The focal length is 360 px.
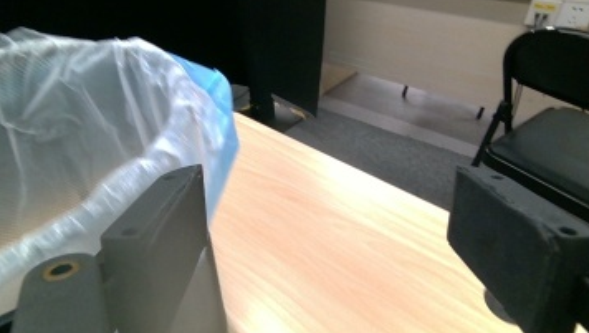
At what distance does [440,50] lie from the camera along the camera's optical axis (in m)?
1.52

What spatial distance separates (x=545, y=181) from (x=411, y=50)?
3.001ft

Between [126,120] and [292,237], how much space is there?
252 millimetres

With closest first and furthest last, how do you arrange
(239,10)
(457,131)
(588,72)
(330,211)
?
1. (330,211)
2. (588,72)
3. (239,10)
4. (457,131)

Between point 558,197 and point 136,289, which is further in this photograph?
point 558,197

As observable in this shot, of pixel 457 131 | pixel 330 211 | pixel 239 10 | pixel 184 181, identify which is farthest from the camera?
pixel 457 131

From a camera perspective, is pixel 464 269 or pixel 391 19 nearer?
pixel 464 269

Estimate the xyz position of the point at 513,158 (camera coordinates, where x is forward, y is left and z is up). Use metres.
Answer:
(0.941, -0.578, 0.022)

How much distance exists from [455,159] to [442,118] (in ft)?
1.15

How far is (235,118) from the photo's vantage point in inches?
27.79

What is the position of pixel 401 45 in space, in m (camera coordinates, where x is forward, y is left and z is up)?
(1.621, -0.484, 0.548)

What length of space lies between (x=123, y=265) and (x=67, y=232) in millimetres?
76

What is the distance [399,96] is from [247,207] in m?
1.78

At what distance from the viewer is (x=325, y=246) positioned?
45.3cm

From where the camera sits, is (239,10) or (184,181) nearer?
(184,181)

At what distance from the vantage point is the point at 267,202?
518 millimetres

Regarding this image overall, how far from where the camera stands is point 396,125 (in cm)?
186.6

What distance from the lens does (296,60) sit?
155.9 centimetres

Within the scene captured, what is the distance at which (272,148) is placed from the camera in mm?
621

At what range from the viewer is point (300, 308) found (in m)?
0.39

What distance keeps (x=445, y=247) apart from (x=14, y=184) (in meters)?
0.46

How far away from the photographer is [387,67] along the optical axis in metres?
1.72

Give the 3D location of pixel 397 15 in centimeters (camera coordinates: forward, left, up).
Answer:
(155.9, -45.2, 65.8)
